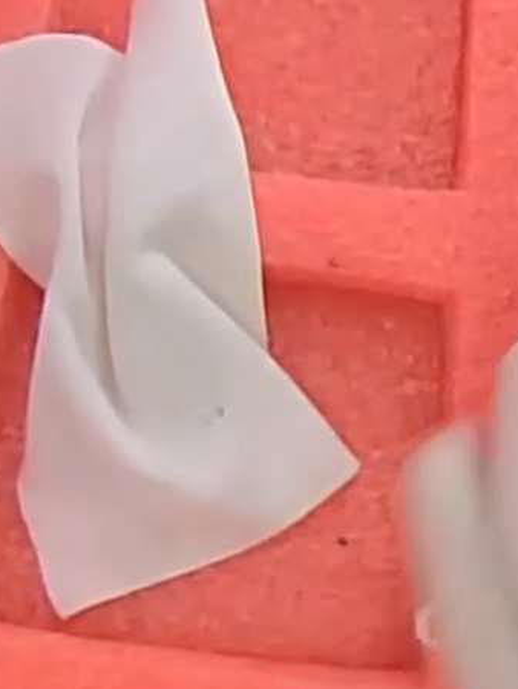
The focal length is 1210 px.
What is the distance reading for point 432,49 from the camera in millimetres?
193

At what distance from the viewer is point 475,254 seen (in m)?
0.17

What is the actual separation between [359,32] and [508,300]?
52mm

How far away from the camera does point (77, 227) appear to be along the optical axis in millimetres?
168

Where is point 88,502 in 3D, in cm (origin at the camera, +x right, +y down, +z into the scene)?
(-2.5, 2.3, 17.3)

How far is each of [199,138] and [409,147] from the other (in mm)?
36

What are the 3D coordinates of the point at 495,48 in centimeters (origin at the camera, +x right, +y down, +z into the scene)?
(3.6, -4.5, 18.3)

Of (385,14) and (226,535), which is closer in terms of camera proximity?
(226,535)

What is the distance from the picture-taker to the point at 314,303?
18.3cm

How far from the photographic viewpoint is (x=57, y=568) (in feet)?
0.56

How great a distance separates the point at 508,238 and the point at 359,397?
32 mm

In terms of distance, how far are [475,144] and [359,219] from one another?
0.02m

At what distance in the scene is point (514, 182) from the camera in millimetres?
177

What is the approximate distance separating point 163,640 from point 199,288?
0.05 metres

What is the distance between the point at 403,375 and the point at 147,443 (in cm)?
4.0

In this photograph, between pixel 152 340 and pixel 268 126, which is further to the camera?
pixel 268 126

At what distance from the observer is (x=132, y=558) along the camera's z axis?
173 millimetres

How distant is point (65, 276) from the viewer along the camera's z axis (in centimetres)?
16.7

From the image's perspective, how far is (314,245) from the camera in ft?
0.57

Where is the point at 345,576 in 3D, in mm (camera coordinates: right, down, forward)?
(12, 33, 175)

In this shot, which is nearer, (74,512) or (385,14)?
(74,512)
